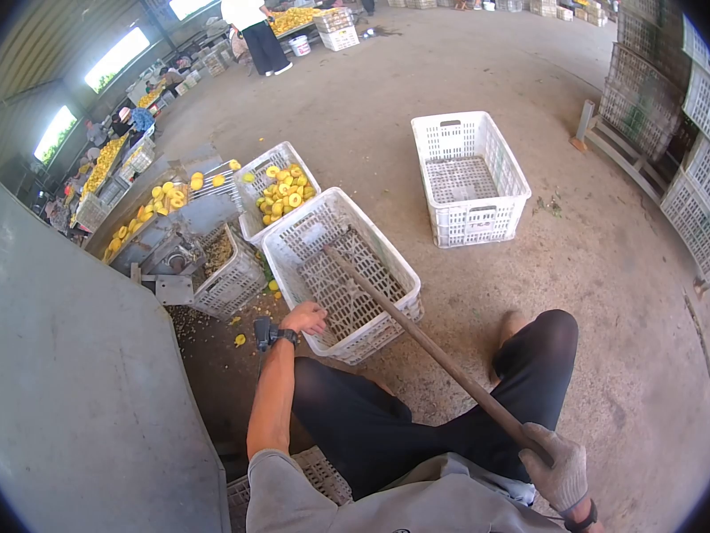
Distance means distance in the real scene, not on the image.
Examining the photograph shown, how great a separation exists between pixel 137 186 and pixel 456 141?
1.538 m

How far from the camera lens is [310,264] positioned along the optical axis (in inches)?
46.35

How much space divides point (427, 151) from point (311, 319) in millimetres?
1017

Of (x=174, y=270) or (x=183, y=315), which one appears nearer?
(x=174, y=270)

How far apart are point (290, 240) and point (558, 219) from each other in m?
1.169

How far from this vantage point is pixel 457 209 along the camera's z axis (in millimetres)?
835

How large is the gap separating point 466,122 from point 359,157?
0.633 metres

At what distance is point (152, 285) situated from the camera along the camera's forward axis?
79.3cm

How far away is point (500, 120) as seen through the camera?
130.3 cm

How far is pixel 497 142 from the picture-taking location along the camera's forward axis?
36.60 inches

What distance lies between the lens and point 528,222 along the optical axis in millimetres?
992

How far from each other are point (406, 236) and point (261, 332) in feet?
2.656

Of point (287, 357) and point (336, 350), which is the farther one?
point (336, 350)

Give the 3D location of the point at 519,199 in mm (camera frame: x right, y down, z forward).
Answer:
(555, -226, 784)

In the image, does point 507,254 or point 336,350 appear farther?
point 507,254

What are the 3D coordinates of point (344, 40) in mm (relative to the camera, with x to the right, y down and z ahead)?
(-118, -2716, 2449)

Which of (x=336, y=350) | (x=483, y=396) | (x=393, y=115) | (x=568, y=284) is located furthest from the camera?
(x=393, y=115)

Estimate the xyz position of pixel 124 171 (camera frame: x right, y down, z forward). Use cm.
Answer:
(-300.6, -125.5, 244.5)

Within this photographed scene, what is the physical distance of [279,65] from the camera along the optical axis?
2572mm

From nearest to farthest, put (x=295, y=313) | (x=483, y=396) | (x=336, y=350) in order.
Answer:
(x=483, y=396)
(x=295, y=313)
(x=336, y=350)

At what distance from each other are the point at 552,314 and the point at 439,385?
1.825 ft

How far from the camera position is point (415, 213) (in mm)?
1215

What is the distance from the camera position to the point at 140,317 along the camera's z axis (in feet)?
1.775
